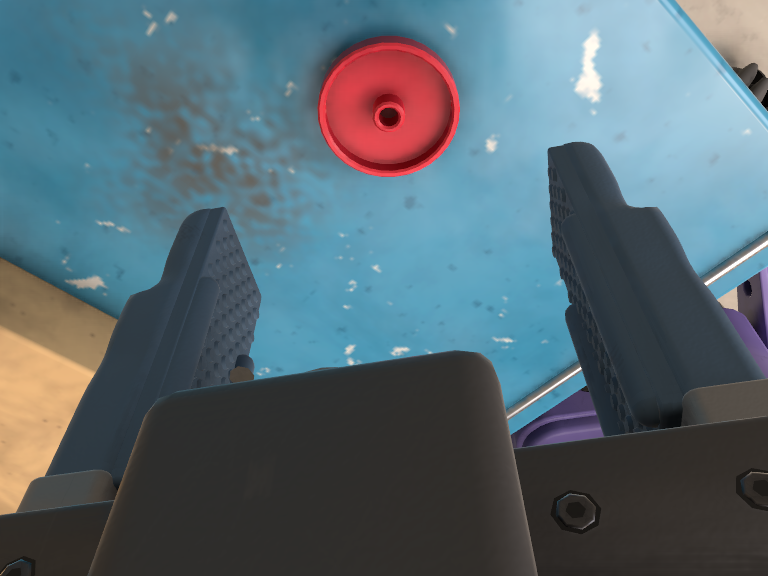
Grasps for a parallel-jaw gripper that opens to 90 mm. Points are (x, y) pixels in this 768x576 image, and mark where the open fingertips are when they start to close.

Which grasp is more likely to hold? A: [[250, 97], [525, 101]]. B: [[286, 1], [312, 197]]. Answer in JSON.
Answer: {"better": "A", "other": "slips"}

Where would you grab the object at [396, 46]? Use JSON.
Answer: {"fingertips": [[283, 111], [494, 102]]}

